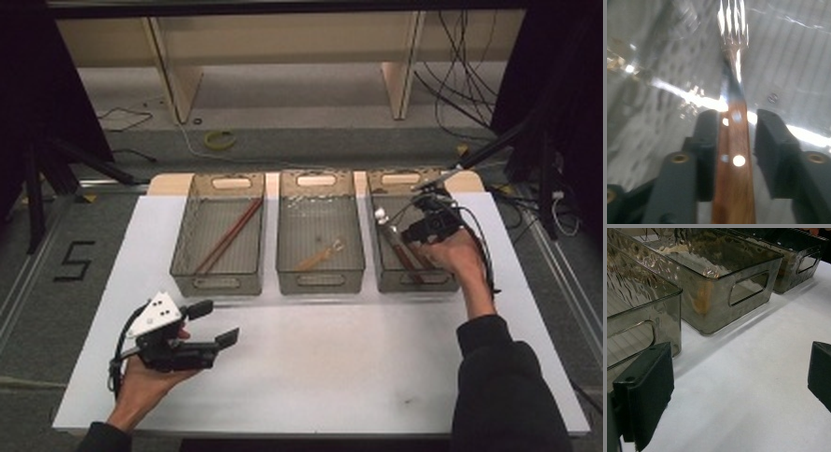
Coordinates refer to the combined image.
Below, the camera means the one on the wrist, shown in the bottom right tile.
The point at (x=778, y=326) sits 28.7 centimeters from the camera.
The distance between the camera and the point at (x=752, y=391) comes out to 19.9 centimeters.
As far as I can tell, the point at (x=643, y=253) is 26.5 centimeters from the camera.
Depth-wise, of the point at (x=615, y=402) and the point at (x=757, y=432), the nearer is the point at (x=615, y=402).
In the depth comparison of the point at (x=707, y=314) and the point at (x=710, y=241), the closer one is the point at (x=707, y=314).
